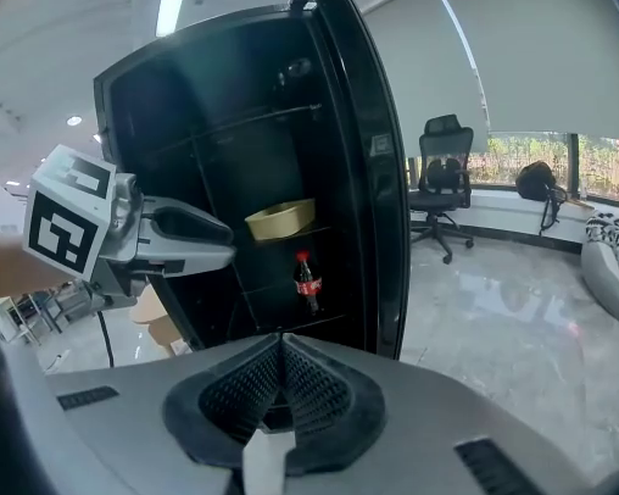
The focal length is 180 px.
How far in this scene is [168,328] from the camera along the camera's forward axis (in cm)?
52.3

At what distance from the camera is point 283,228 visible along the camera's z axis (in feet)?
1.090

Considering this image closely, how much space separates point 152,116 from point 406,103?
208.1 cm

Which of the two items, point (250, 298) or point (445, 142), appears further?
point (445, 142)

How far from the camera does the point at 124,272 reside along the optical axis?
12.6cm

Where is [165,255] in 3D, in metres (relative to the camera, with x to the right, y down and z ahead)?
(-0.120, 0.007, 0.128)

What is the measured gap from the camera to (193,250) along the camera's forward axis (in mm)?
144

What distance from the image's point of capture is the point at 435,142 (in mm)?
1358

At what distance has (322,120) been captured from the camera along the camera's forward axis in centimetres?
24.1

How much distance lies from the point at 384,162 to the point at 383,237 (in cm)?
9.3

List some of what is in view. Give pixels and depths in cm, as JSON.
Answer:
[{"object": "container", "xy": [280, 220], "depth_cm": 32.4}, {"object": "office chair", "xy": [445, 178], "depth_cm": 137.4}]

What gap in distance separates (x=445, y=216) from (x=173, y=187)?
1769 millimetres

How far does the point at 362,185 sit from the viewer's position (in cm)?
23.1

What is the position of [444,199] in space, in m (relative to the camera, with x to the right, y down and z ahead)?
(0.973, -0.340, 1.183)

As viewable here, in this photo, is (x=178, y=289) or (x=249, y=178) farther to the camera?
(x=249, y=178)

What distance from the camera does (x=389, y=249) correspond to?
0.245 meters

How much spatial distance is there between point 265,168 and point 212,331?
0.366 m

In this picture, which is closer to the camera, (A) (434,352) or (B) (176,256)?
(B) (176,256)
